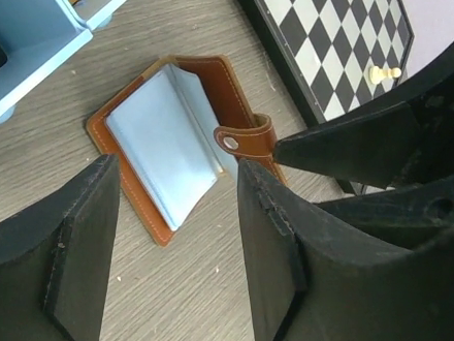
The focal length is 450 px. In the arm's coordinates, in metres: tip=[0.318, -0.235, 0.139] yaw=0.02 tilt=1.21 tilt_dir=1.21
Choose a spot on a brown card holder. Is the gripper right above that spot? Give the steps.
Brown card holder: at (244, 134)
Going straight down, the gripper lands at: (12, 174)
Offset right in the image ≈ 0.095 m
Offset up in the image ≈ 0.022 m
Image right, in the arm's axes = (cos(yaw), sin(yaw)) = (cos(0.02), sin(0.02)) = (1.000, 0.020)
Image up, in the arm's axes = (-sin(yaw), cos(yaw)) = (-0.020, 1.000)
Move = offset right × image right + offset up × image up = 0.095 × (1.000, 0.020) + 0.022 × (-0.020, 1.000) = (0.095, 0.024) m
Target = tip + move = (0.318, -0.235) + (0.095, 0.024) = (0.413, -0.211) m
Distance to move = √(0.095² + 0.024²) = 0.098 m
Lined up (within 0.02 m)? 0.098 ≥ 0.02, so no
